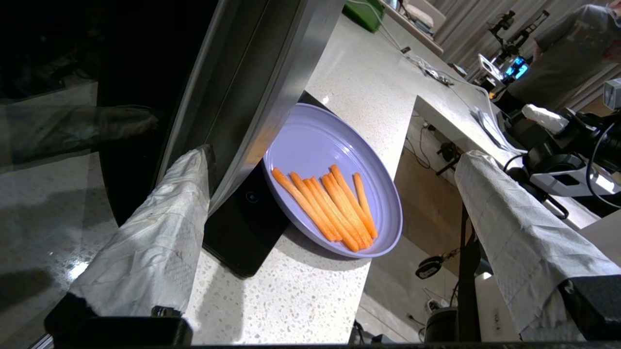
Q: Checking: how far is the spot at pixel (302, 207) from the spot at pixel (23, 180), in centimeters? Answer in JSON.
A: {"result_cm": 21.9}
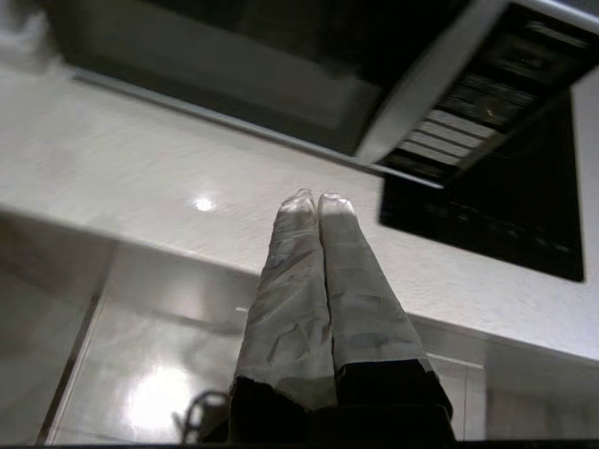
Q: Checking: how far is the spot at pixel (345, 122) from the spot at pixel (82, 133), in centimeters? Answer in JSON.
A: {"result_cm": 32.3}
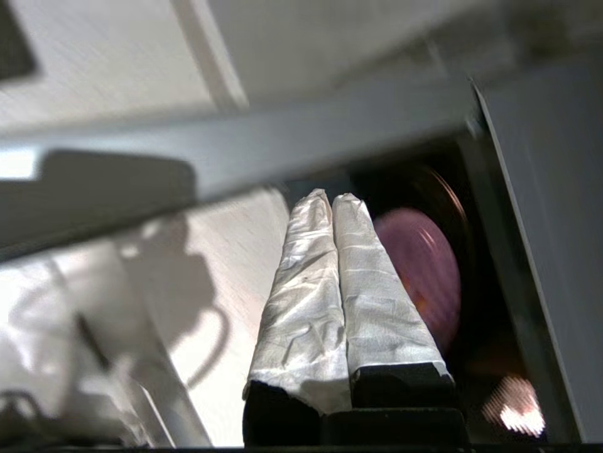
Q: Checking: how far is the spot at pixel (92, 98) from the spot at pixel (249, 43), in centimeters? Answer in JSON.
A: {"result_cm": 17.4}
